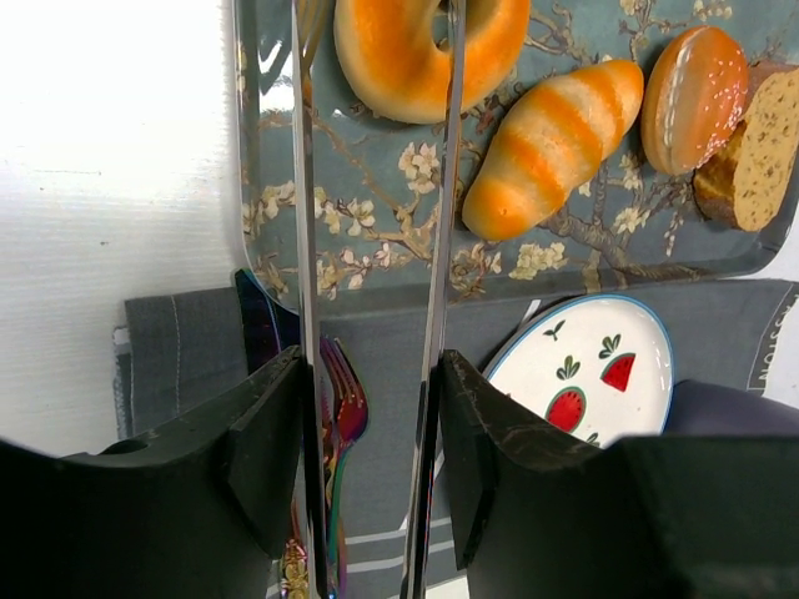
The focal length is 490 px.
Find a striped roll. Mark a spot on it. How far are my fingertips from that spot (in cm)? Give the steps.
Where the fingertips would meet: pixel (372, 359), depth ≈ 14.9 cm
Striped roll: pixel (549, 144), depth ≈ 24.5 cm
Ahead = object depth - fingertip depth = 24.5 - 14.9 = 9.6 cm
Right of the fingertips ≈ 8.6 cm
Down from the fingertips ≈ -9.7 cm
Total distance = √(ahead² + right² + down²) = √(9.6² + 8.6² + (-9.7)²) = 16.1 cm
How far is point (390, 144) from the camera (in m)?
0.245
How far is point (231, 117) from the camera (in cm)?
21.3
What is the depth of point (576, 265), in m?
0.328
